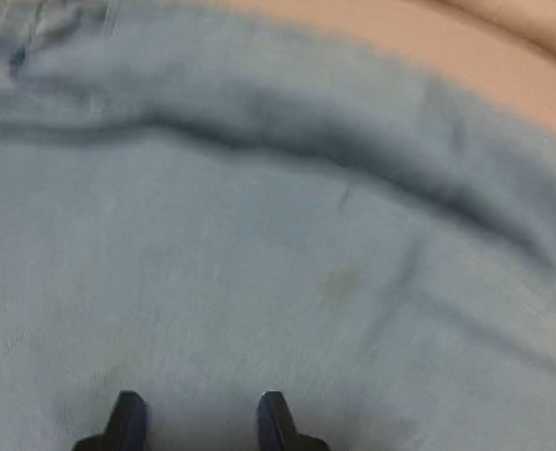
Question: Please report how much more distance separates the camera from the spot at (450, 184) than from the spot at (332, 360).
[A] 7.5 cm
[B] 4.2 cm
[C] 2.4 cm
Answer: B

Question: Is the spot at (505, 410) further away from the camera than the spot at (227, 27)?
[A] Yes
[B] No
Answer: B

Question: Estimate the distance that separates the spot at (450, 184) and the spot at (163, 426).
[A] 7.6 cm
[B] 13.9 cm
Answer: B

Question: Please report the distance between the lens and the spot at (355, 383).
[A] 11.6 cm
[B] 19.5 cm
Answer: A

